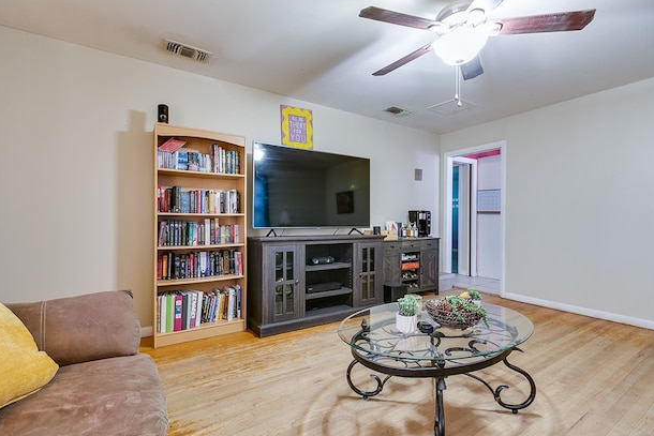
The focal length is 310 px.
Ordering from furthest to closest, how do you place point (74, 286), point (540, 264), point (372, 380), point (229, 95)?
point (540, 264)
point (229, 95)
point (74, 286)
point (372, 380)

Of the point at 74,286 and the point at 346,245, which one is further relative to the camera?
the point at 346,245

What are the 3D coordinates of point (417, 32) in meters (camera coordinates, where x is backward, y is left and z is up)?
(-2.32, -0.68, 1.39)

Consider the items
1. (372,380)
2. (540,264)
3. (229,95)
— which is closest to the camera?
(372,380)

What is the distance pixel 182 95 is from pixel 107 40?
664 millimetres

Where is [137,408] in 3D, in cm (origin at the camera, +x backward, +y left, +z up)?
(-103, 64, -65)

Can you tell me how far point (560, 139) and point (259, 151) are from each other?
3.54 metres

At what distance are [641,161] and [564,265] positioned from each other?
1.30 m

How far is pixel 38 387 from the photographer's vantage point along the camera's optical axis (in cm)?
106

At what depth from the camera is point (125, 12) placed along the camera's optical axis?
2094 millimetres

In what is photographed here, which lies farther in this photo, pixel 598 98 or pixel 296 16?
pixel 598 98

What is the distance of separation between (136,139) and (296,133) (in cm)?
164

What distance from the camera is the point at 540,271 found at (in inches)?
153

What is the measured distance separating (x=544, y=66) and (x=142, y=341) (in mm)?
4363

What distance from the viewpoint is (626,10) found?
6.81 feet

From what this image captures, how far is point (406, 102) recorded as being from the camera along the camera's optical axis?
3.67 metres

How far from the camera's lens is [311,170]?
11.1 ft

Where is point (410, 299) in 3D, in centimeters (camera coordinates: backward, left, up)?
(-175, -47, -46)

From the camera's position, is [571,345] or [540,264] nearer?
[571,345]

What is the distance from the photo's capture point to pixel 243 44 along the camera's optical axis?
2.49 m

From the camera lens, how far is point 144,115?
2749 millimetres

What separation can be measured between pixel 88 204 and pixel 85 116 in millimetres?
735

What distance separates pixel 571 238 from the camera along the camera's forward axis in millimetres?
3620
